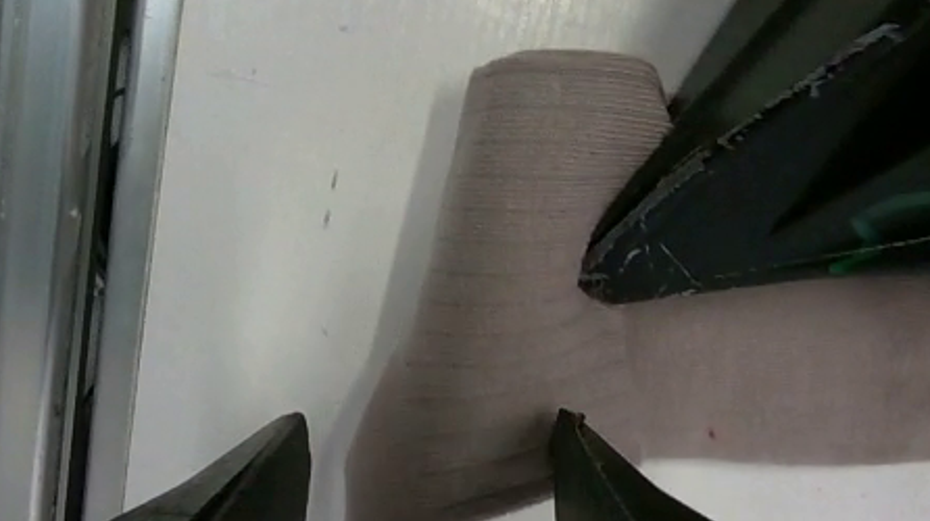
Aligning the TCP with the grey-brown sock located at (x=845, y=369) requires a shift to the right.
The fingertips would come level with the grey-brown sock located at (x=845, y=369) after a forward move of 37 mm.
